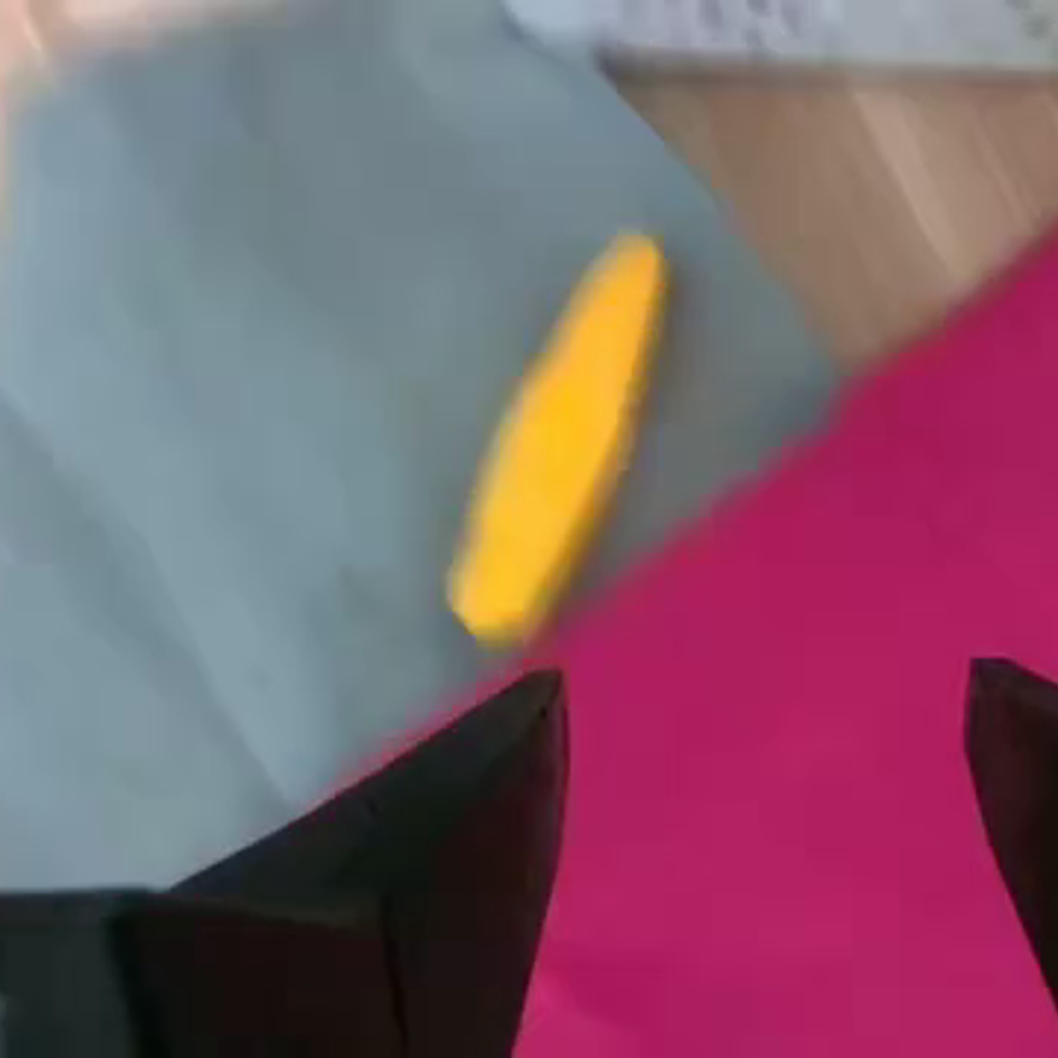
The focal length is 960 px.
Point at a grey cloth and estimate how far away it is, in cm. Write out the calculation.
Location: (198, 474)
Edge pixels: (14, 140), (444, 703)
Size in the image = sqrt((444 - 14)^2 + (703 - 140)^2) = 708 px
Physical size: about 12.2 cm
Depth = focal length * physical size / size in the image = 960 * 12.2 / 708 = 16.5 cm
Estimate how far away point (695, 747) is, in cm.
14.7
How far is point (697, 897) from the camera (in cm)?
14.8
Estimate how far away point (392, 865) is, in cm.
6.2
